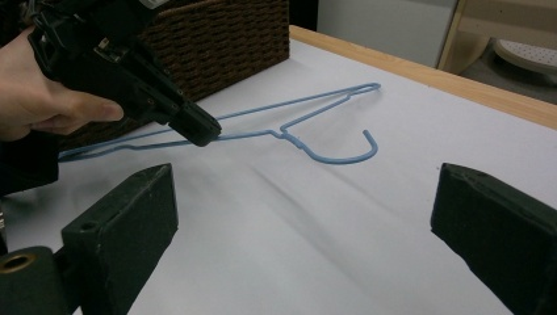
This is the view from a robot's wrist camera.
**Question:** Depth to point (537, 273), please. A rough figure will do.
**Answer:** 6 cm

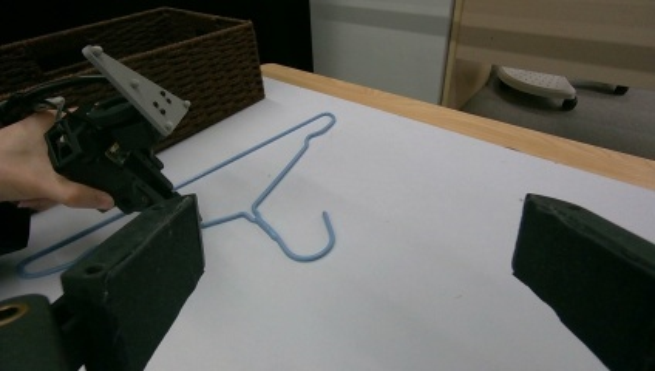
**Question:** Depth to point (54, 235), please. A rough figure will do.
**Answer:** 34 cm

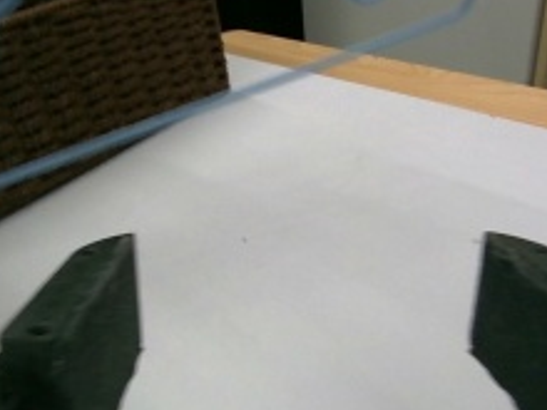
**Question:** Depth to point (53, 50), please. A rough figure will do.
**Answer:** 37 cm

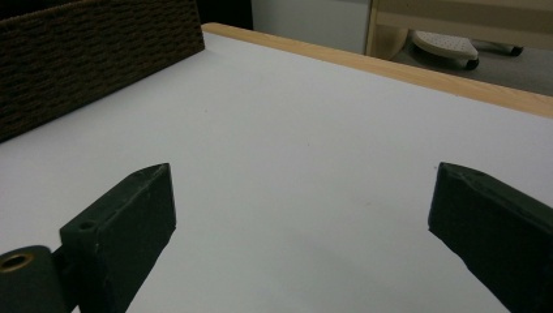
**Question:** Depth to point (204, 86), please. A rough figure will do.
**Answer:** 43 cm

